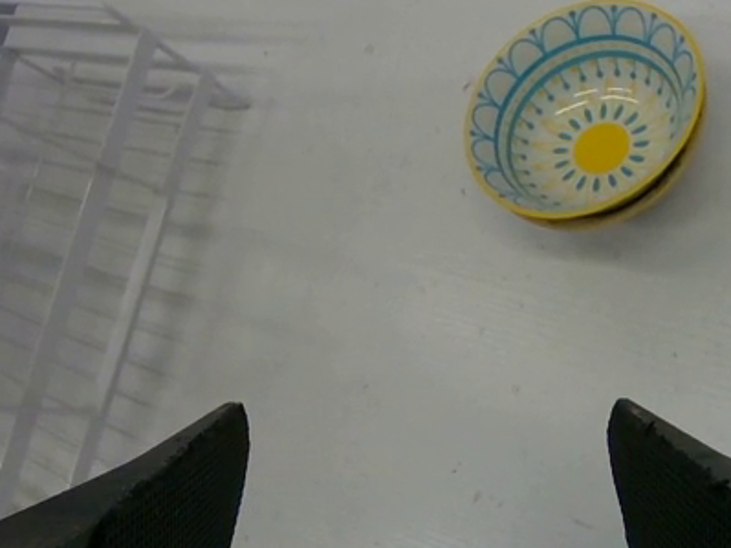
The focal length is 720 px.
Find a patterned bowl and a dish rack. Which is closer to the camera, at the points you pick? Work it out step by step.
Patterned bowl: pixel (587, 107), depth ≈ 40.7 cm
Dish rack: pixel (8, 209), depth ≈ 66.9 cm
Comparison: 40.7 < 66.9
Closer to the camera: patterned bowl
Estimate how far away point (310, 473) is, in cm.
46.8
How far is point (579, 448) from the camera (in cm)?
39.3
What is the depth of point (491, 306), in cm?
43.3
